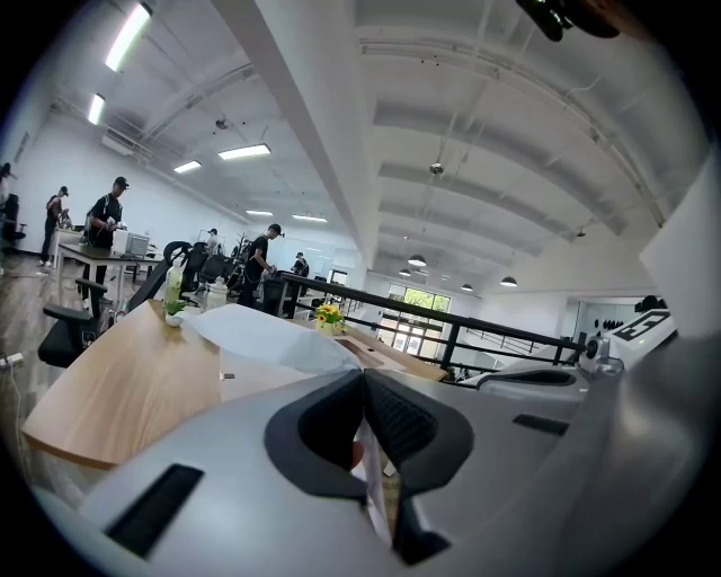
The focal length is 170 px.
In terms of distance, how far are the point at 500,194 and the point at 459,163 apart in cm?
128.5

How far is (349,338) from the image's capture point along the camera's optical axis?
71.9cm

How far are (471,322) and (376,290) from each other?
475.5cm

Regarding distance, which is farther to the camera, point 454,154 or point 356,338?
point 454,154

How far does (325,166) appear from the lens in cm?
145.0

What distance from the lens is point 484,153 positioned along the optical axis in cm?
200.0

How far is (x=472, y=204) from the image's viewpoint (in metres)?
3.478

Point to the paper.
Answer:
(270,333)

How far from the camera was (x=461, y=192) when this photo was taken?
3005 millimetres

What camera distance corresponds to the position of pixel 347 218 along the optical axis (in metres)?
2.677

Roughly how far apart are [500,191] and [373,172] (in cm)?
269.9

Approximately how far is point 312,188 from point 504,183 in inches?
175.11

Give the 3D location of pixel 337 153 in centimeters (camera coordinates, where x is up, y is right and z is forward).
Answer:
(136.6, -24.9, 144.9)

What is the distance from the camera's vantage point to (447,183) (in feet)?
9.907

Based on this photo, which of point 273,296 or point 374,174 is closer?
point 273,296

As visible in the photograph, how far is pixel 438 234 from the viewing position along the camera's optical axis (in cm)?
520.2

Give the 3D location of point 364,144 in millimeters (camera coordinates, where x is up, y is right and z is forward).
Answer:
(2126, 33, 2074)

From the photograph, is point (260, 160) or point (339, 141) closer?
point (339, 141)
